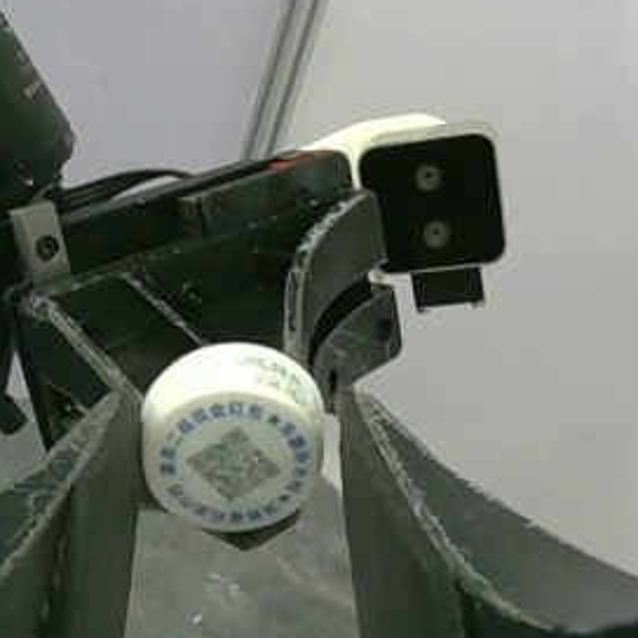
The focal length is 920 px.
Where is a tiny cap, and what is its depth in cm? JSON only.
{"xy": [235, 413], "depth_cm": 14.1}
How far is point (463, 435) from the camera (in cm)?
79.7
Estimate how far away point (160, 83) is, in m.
0.87
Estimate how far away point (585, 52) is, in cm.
69.3
